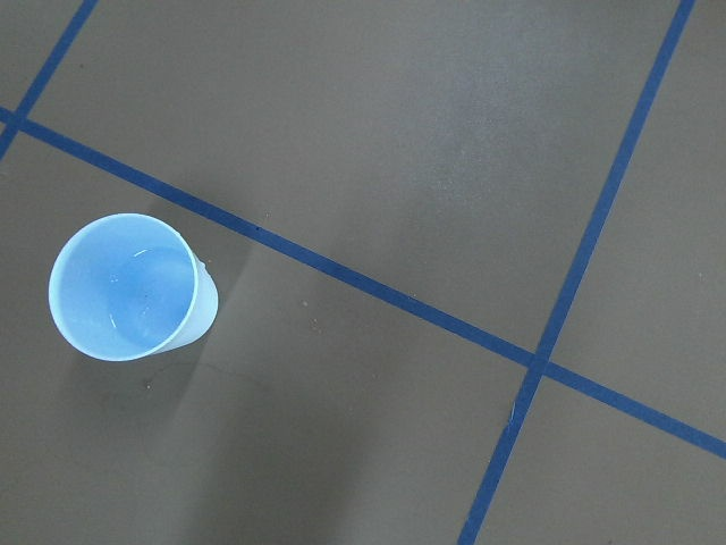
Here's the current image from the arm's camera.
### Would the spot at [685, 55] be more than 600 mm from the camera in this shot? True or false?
false

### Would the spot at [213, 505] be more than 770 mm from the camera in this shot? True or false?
false

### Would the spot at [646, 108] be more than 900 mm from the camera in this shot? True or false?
false

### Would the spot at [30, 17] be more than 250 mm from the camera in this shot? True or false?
true

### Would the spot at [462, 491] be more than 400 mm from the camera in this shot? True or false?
false

